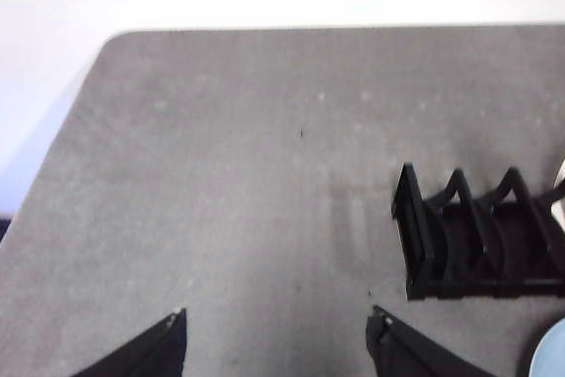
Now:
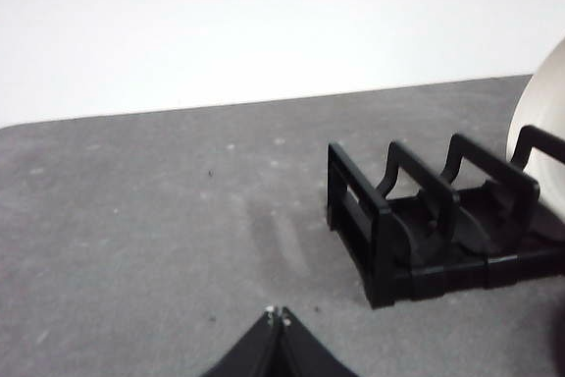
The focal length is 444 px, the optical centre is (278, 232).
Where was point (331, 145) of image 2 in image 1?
[405, 166]
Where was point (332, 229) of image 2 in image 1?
[393, 218]
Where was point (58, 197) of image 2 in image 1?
[182, 143]
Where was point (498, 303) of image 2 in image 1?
[498, 312]
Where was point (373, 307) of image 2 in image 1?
[408, 299]
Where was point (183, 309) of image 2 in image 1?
[279, 276]
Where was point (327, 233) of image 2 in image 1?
[389, 221]
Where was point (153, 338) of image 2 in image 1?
[260, 296]
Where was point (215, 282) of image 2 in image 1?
[301, 255]
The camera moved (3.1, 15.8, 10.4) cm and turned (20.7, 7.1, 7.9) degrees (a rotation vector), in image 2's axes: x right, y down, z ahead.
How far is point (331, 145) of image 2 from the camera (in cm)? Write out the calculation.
Match in image 1: (405, 166)
Lens distortion: small
Corrected for the turn = (405, 166) rotated by (-20.7, -7.1, -7.9) degrees = (348, 315)
Shift in y = 315 - 145 = 170 px
Pixels from centre = 315 - 232 = 83 px
Depth = (focal length * move down - pixels from centre * move ahead) / shift = (444 * 15.8 - 83 * 10.4) / 170 = (7015.2 - 863.2) / 170 = 6152 / 170 = 36.2 cm
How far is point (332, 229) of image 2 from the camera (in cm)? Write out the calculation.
Match in image 1: (393, 218)
Lens distortion: small
Corrected for the turn = (393, 218) rotated by (-20.7, -7.1, -7.9) degrees = (348, 369)
Shift in y = 369 - 229 = 140 px
Pixels from centre = 369 - 232 = 137 px
Depth = (focal length * move down - pixels from centre * move ahead) / shift = (444 * 15.8 - 137 * 10.4) / 140 = (7015.2 - 1424.8) / 140 = 5590.4 / 140 = 39.9 cm
